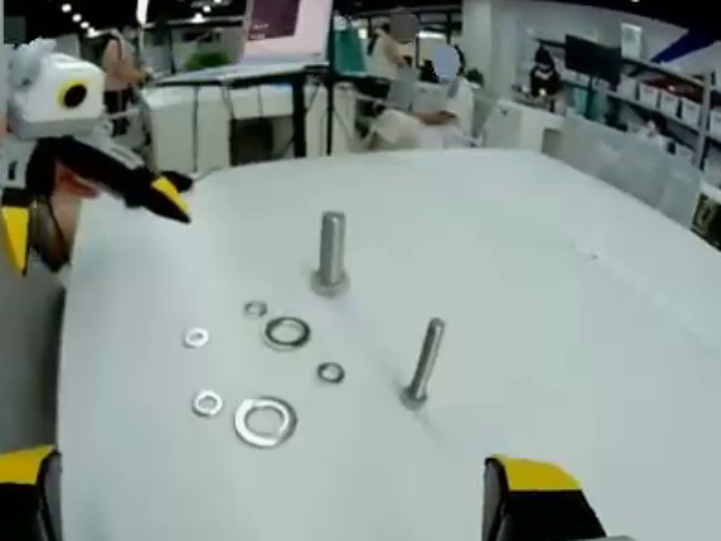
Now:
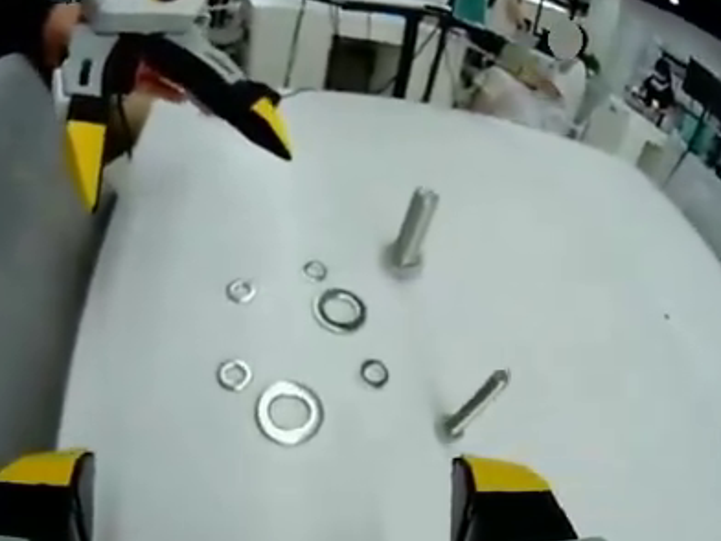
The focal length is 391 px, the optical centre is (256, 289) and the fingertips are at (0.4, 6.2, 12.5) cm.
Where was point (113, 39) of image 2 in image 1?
[33, 144]
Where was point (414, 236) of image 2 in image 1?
[334, 256]
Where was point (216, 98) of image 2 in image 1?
[122, 184]
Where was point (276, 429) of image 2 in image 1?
[256, 437]
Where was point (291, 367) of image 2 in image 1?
[255, 386]
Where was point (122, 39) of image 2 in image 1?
[40, 143]
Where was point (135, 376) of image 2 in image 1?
[116, 424]
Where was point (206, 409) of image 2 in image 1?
[189, 436]
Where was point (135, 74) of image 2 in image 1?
[54, 176]
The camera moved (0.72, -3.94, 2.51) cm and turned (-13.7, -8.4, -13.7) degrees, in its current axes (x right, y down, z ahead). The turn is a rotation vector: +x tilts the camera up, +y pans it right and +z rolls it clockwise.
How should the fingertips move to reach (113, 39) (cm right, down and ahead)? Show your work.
In image 1: (33, 144)
Lens distortion: too large to triangulate
Depth by eye ≈ 18.4 cm
Right of the camera ≈ -8.4 cm
Down from the camera ≈ -14.7 cm
From the fingertips = (right, down, depth) − fingertips = (-8.4, -14.7, 18.4) − (0.4, 6.2, 12.5) = (-8.8, -20.9, 5.9) cm
Between the fingers? no
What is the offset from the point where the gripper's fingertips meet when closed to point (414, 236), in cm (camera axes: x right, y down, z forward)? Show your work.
In image 1: (334, 256)
Lens distortion: small
Without the rotation = (334, 256) rotated by (13.7, 8.4, 13.7) degrees = (419, 184)
Shift in y = 184 − 236 = -52 px
Pixels from centre = 184 − 289 = -105 px
Depth = (focal length × move down − pixels from centre × move ahead) ÷ shift = (391 × (-3.94) − (-105) × 2.51) ÷ (-52) = (-1540.54 − (-263.55)) ÷ (-52) = -1276.99 ÷ (-52) = 24.6 cm
Right of the camera ≈ 10.7 cm
Down from the camera ≈ -3.6 cm
From the fingertips = (right, down, depth) − fingertips = (10.7, -3.6, 24.6) − (0.4, 6.2, 12.5) = (10.3, -9.8, 12.1) cm
Between the fingers? no
